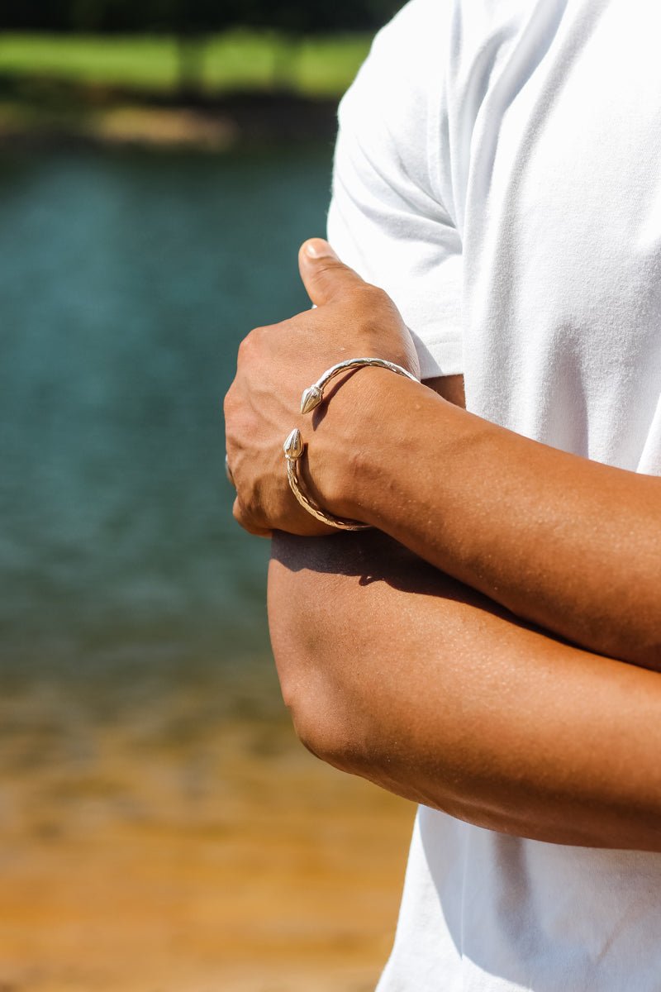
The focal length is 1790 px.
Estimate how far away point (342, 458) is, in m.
0.688
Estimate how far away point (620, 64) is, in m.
0.675
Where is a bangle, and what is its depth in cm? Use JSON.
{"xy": [298, 443], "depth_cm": 70.6}
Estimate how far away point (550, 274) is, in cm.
68.7
